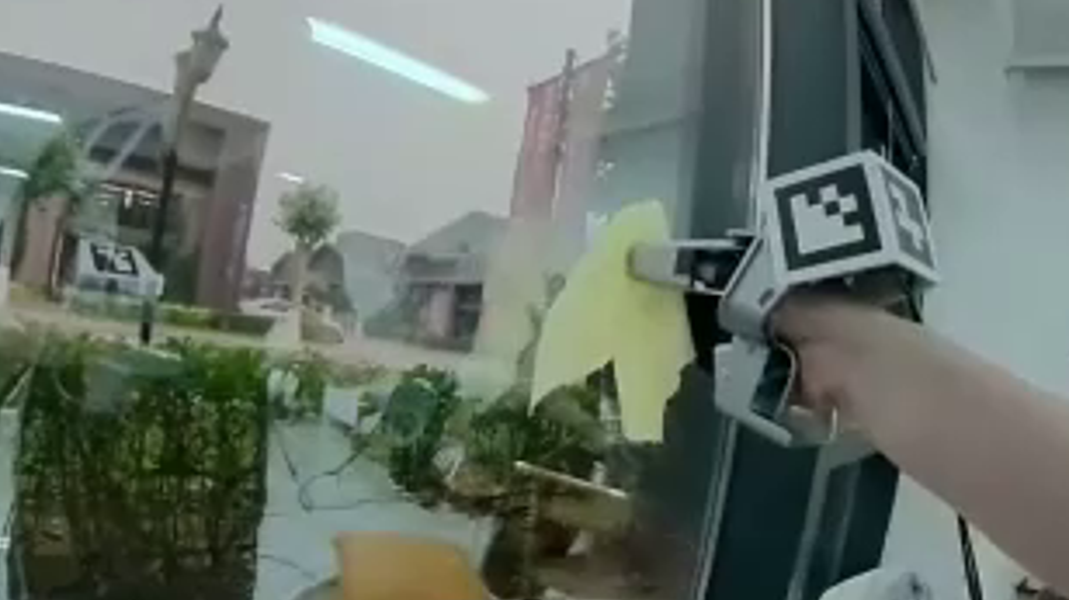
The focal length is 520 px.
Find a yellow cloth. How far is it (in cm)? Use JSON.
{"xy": [605, 317], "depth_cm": 39.6}
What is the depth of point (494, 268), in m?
0.575
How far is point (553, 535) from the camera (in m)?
0.621
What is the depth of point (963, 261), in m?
1.151
